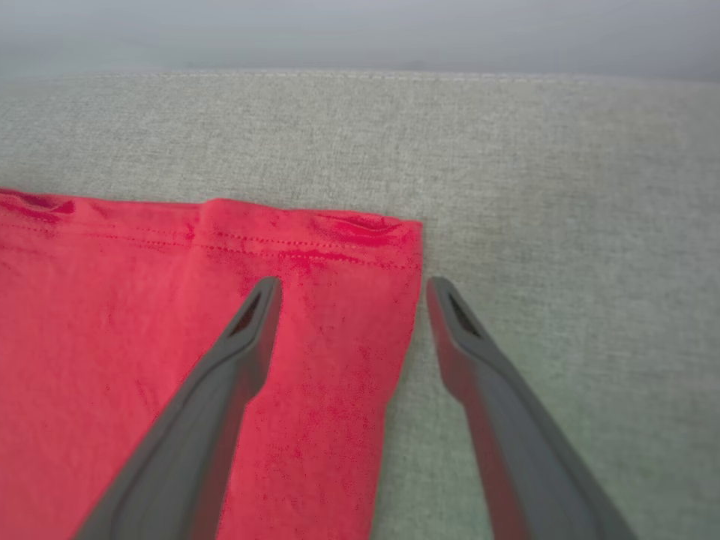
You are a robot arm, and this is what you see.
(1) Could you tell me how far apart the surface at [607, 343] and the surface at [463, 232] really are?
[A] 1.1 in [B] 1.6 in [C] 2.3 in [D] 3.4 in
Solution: C
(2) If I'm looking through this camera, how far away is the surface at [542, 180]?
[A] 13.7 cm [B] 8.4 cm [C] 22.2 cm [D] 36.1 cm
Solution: A
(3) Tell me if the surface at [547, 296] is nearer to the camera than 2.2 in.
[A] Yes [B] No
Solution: B
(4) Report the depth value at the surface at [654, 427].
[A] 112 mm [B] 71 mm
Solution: A
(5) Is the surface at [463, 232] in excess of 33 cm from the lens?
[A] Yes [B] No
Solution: B
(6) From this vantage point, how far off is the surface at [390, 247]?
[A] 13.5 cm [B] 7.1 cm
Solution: A
